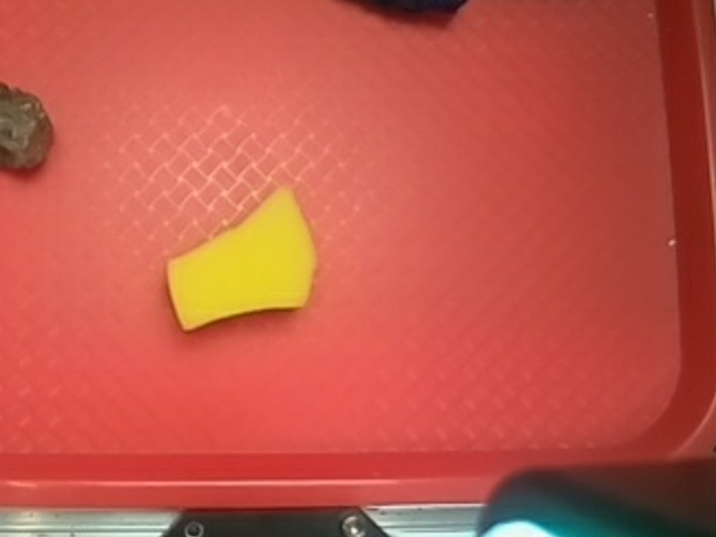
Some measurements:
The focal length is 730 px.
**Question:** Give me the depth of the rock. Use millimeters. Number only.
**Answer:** 252

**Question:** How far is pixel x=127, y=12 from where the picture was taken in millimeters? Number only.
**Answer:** 287

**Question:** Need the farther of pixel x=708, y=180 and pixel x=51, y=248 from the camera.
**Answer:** pixel x=708, y=180

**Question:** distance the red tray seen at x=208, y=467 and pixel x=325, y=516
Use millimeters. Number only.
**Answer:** 47

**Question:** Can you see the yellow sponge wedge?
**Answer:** Yes.

